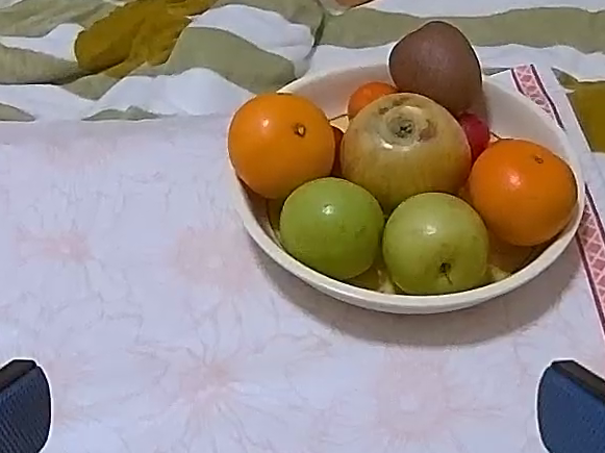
If y increases upward from the bottom of the image, is the y of the yellow-brown apple minus the y of the kiwi positive or negative?

negative

Suppose two grippers wait at opposite side edges of the image. Which one, left or right, has the longer reach to the kiwi?

left

